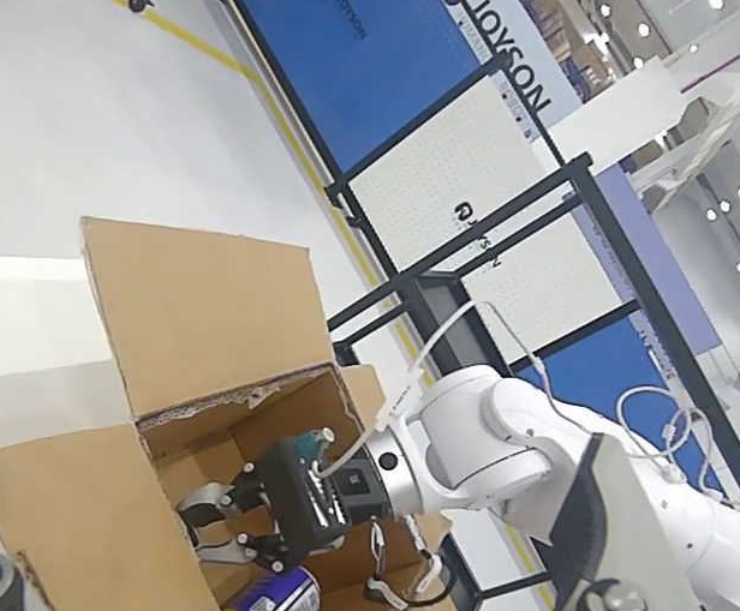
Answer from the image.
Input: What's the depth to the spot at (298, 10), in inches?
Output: 141.7
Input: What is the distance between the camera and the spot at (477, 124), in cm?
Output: 324.2
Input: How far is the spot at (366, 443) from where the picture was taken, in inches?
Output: 16.6
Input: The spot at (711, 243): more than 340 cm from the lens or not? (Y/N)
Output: Y
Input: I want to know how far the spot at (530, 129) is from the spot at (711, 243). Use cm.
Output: 375.8
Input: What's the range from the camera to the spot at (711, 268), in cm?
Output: 598.1
